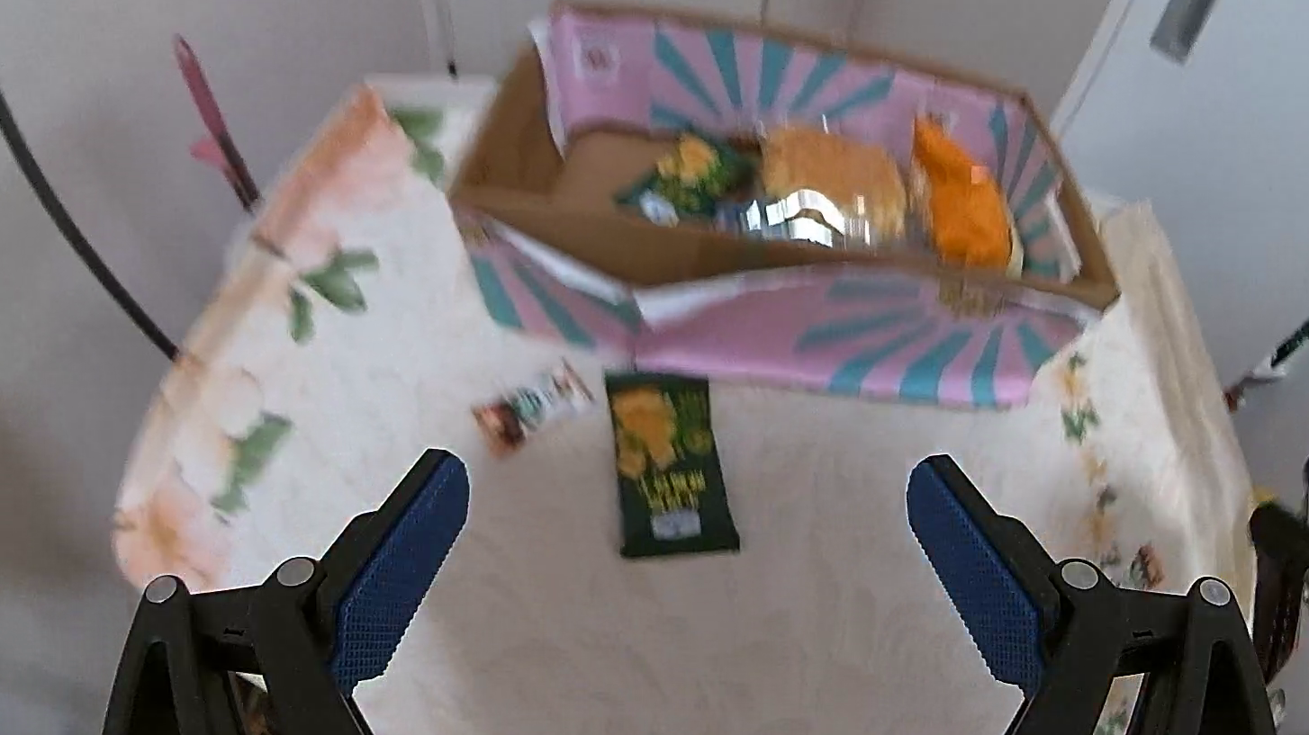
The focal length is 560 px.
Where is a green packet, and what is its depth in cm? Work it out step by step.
Position in the image: (671, 471)
Edge pixels: (616, 468), (718, 459)
Size in the image = sqrt((718 - 616)^2 + (468 - 459)^2) = 102 px
Actual size ≈ 4.7 cm
Distance = focal length * actual size / size in the image = 560 * 4.7 / 102 = 25.8 cm
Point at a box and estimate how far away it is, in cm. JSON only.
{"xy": [546, 219], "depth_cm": 21.0}
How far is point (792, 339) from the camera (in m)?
0.259
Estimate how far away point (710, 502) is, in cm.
23.9
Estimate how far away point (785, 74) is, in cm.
32.2
